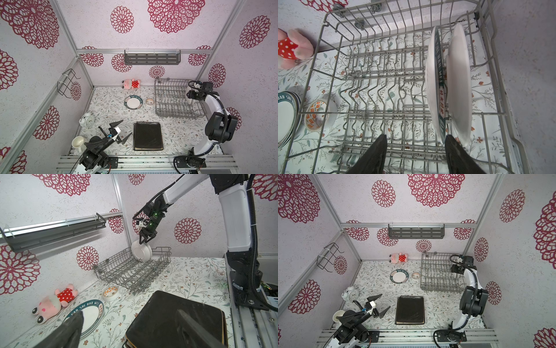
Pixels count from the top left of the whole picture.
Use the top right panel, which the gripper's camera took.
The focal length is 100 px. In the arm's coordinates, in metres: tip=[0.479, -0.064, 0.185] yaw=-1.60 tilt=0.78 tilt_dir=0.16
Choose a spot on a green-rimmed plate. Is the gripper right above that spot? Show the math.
Green-rimmed plate: pixel (431, 84)
Spot straight below the gripper: (426, 125)
Offset right in the picture ≈ 0.020 m
Offset up in the picture ≈ 0.051 m
Picture right, in the arm's axes = (cos(yaw), sin(yaw)) = (cos(-1.60), sin(-1.60)) = (-0.029, -1.000)
Picture up, in the arm's axes = (-sin(yaw), cos(yaw)) = (1.000, -0.029)
Move = offset right · picture right + offset up · picture up = 0.020 · (-0.029, -1.000) + 0.051 · (1.000, -0.029) = (0.050, -0.021) m
Target = tip + move = (0.479, -0.064) + (0.050, -0.021) = (0.529, -0.085) m
Length of the move = √(0.050² + (-0.021)²) = 0.054 m
Lined up (within 0.02 m)? 0.054 ≥ 0.02, so no
